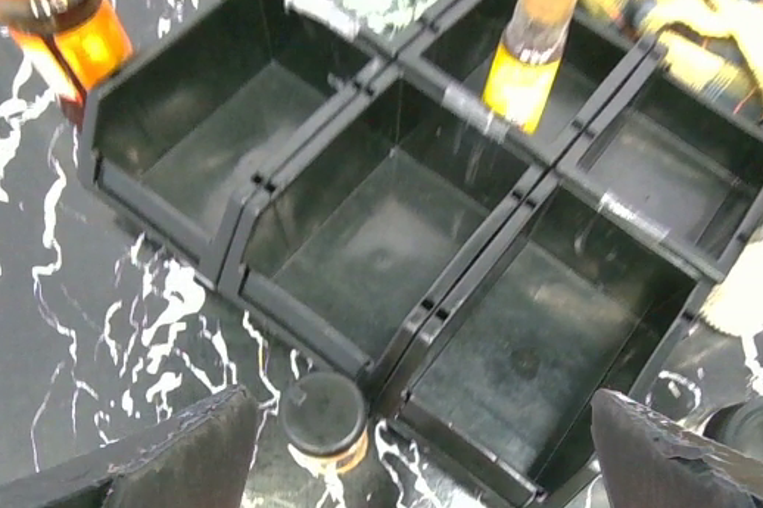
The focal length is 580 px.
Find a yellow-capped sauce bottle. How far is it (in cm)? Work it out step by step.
Location: (526, 64)
Opposite edges: (502, 35), (562, 55)
Apparent size = sqrt((562 - 502)^2 + (55 - 35)^2) = 63 px
Physical size ≈ 3.7 cm
Depth = focal length * physical size / apparent size = 580 * 3.7 / 63 = 34.1 cm
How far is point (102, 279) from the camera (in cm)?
37.8
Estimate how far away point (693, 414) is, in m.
0.391
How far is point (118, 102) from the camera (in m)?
0.344
